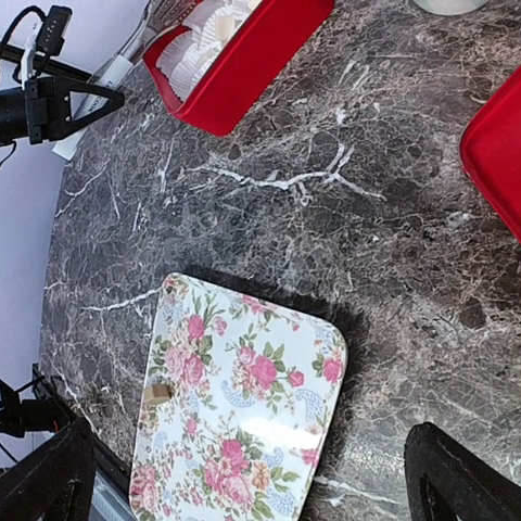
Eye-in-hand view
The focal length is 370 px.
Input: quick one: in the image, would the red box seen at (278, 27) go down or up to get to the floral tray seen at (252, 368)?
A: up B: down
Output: B
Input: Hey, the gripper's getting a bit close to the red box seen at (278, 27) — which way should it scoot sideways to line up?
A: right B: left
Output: A
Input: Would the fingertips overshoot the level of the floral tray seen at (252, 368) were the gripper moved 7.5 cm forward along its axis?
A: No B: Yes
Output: A
